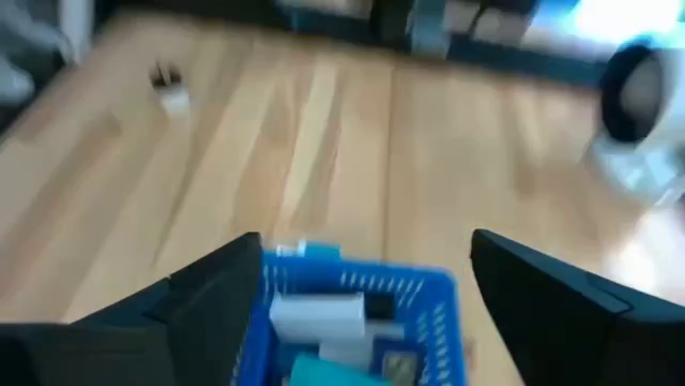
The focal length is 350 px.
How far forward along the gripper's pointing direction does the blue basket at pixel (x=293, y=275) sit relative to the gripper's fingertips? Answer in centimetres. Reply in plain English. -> It's 11 centimetres.
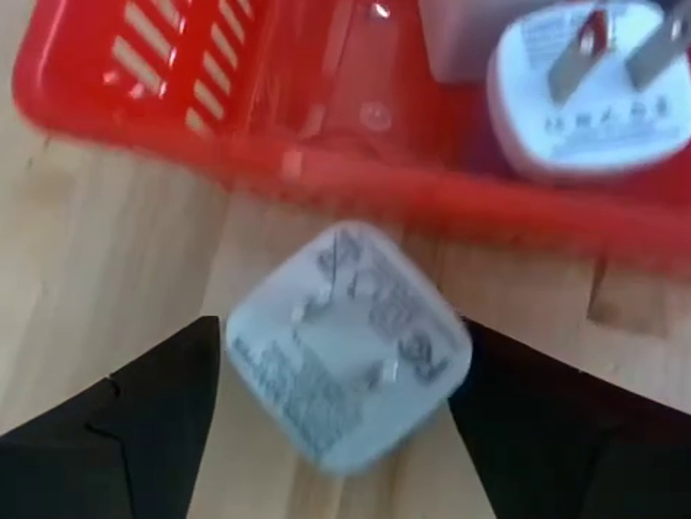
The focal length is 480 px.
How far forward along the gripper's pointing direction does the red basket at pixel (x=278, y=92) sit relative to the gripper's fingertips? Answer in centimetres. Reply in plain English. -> It's 3 centimetres.
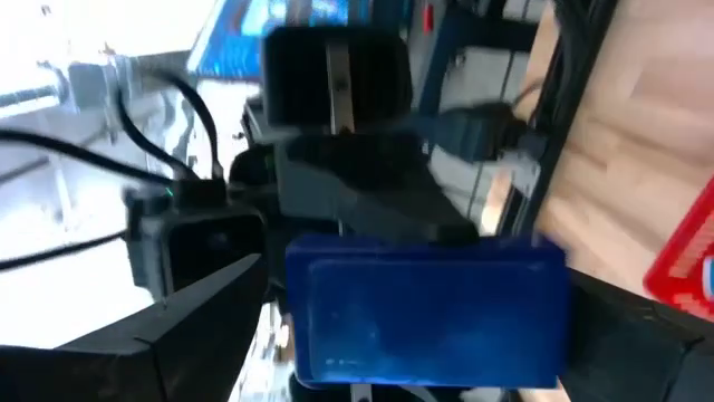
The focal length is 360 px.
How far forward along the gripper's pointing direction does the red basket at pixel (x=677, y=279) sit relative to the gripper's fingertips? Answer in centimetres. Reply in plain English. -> It's 15 centimetres.
